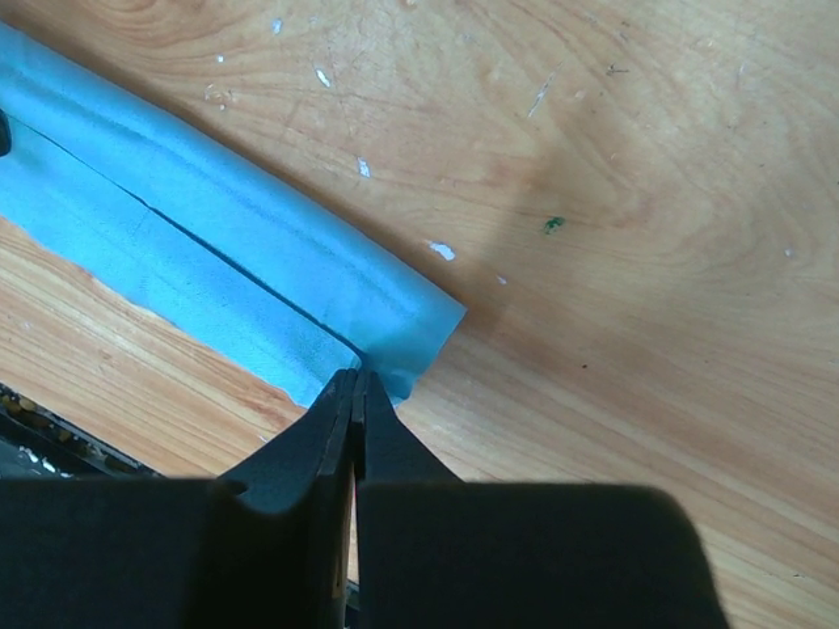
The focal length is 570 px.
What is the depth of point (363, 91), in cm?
12.0
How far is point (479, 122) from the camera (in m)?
0.117
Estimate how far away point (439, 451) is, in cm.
16.5
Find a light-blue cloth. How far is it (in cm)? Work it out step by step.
Pixel: (206, 241)
Endpoints: (8, 120), (421, 373)
Size in pixels = sqrt((421 - 8)^2 + (373 - 120)^2) = 484 px
True size: about 12.6 cm
Depth = focal length * true size / size in pixels = 570 * 12.6 / 484 = 14.8 cm
